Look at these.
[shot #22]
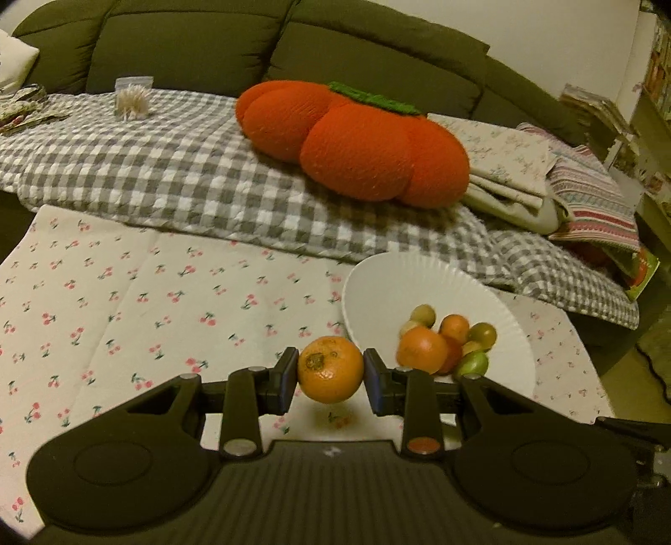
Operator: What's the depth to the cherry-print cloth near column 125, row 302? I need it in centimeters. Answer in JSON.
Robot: {"value_cm": 23.7}
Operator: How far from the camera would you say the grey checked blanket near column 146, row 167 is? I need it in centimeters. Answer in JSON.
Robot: {"value_cm": 30.7}
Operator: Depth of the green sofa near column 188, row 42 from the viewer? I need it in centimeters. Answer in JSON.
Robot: {"value_cm": 58.8}
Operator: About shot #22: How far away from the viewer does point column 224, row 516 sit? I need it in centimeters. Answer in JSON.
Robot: {"value_cm": 4.0}
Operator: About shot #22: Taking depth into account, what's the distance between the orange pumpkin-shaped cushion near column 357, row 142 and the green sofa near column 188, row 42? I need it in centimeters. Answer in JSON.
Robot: {"value_cm": 69.5}
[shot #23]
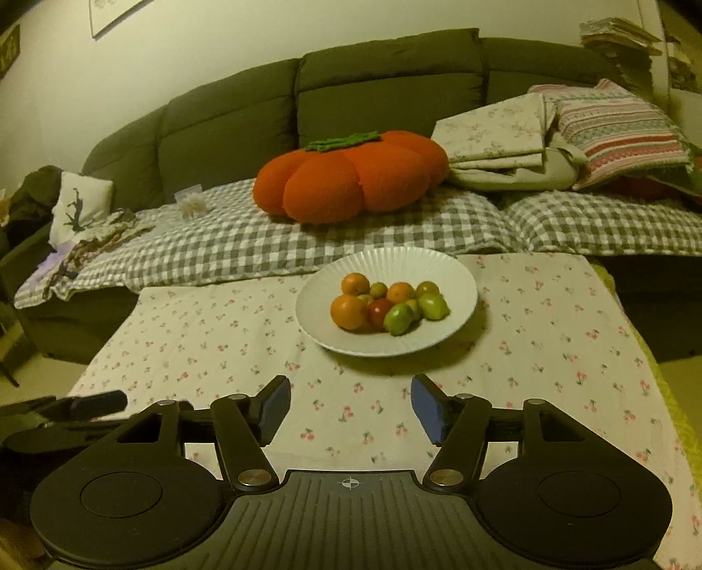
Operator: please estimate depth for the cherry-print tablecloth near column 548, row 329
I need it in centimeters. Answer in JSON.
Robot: {"value_cm": 32.8}
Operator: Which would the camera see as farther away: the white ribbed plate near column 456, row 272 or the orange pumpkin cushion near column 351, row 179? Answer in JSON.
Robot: {"value": "orange pumpkin cushion"}
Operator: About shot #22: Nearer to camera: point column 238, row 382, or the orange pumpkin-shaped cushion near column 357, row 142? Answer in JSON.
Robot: {"value": "point column 238, row 382"}
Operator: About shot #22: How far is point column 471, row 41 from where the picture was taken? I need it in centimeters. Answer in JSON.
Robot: {"value_cm": 67.8}
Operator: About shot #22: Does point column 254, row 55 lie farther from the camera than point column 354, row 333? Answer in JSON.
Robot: {"value": true}
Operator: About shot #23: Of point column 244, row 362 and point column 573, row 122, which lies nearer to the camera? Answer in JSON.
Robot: {"value": "point column 244, row 362"}
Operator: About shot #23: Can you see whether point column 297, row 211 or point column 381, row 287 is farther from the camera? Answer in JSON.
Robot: {"value": "point column 297, row 211"}
